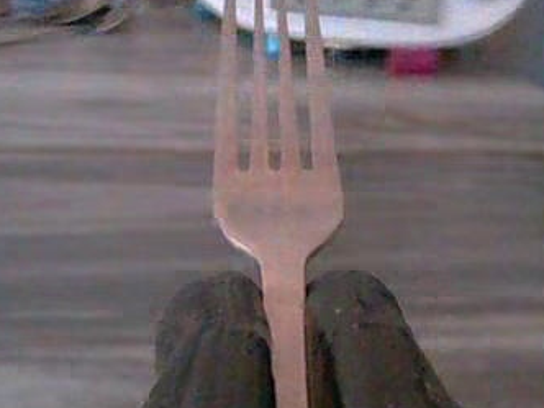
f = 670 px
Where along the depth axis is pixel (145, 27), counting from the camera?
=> 0.548 m
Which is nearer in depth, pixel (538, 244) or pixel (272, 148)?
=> pixel (272, 148)
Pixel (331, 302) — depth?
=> 0.087 m
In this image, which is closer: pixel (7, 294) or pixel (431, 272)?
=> pixel (7, 294)
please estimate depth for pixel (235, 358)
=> 0.071 m
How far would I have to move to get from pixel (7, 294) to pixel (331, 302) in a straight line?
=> 0.156 m
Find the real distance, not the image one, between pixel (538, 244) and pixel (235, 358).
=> 0.234 m
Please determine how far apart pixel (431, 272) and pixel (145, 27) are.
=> 0.382 m
